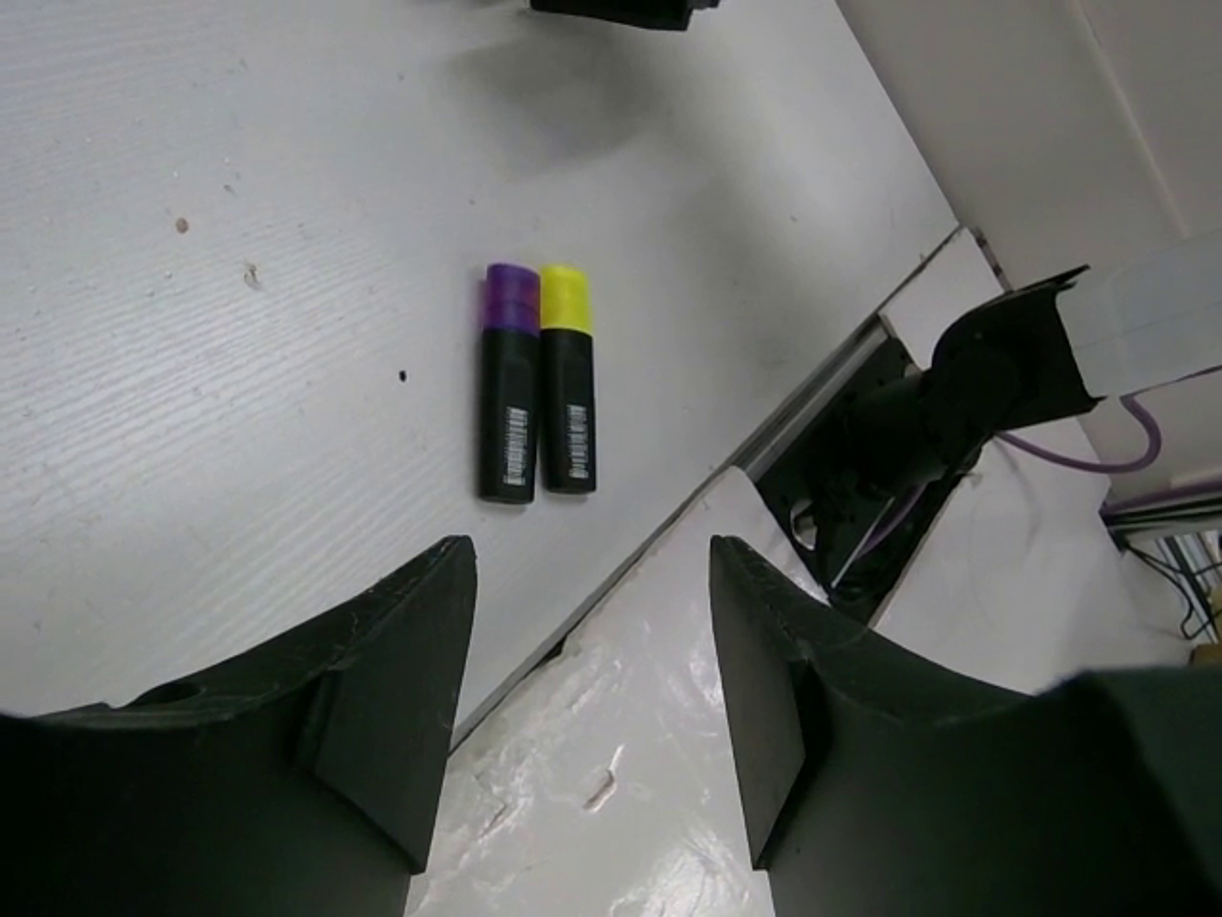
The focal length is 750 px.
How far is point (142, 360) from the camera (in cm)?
24.8
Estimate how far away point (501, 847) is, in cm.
27.7
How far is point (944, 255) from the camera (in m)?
0.605
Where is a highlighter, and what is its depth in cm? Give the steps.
Position in the image: (569, 472)
Opposite edges: (565, 266), (570, 493)
Size in pixels = sqrt((570 - 565)**2 + (493 - 266)**2) = 227 px
Actual size ~ 10.5 cm
Distance = focal length * actual size / size in pixels = 750 * 10.5 / 227 = 34.7 cm
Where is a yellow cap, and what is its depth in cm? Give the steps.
Position in the image: (562, 285)
Opposite edges: (540, 300), (589, 298)
Size in pixels = sqrt((589 - 540)**2 + (300 - 298)**2) = 49 px
Actual size ~ 2.4 cm
Distance = focal length * actual size / size in pixels = 750 * 2.4 / 49 = 36.7 cm
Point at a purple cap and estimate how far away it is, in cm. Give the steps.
Position in the image: (510, 287)
Opposite edges: (485, 299), (539, 299)
Size in pixels = 539 - 485 = 54 px
Actual size ~ 2.4 cm
Distance = focal length * actual size / size in pixels = 750 * 2.4 / 54 = 33.3 cm
